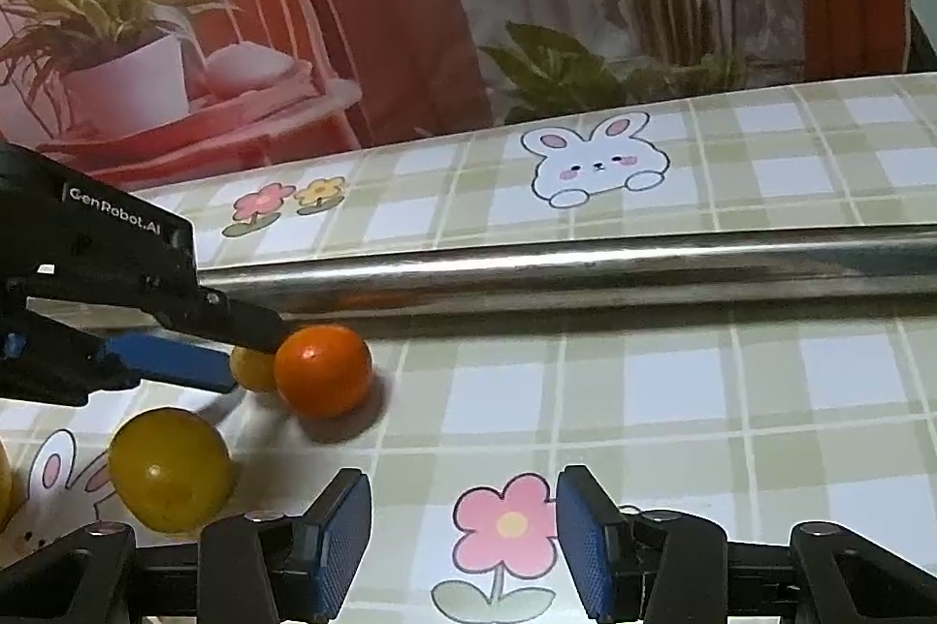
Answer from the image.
If I stand where the camera is, which way do I move my hand to go from the yellow-green fruit at (172, 468) to the long shiny steel bar, left or right?
=> right
If the mandarin at (324, 371) and the long shiny steel bar were accidentally swapped, on which side of the long shiny steel bar would the mandarin at (324, 371) then be, right or left?
=> right
If a loop walks image rows from top to bottom, which of the long shiny steel bar or the yellow-green fruit at (172, 468) does it hit last?
=> the yellow-green fruit
In a mirror-image copy of this photo, is the mandarin at (324, 371) to the right or left of the yellow-green fruit at (172, 468)?
=> left
